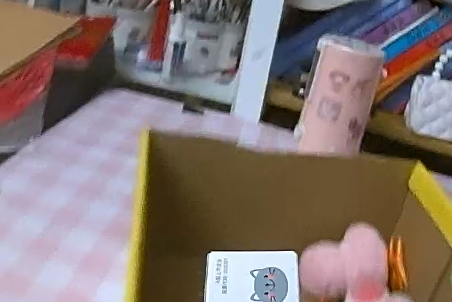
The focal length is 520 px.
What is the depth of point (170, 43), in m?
0.820
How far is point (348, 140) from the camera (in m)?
0.656
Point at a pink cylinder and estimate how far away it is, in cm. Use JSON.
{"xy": [348, 71], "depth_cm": 60.8}
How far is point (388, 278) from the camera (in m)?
0.454
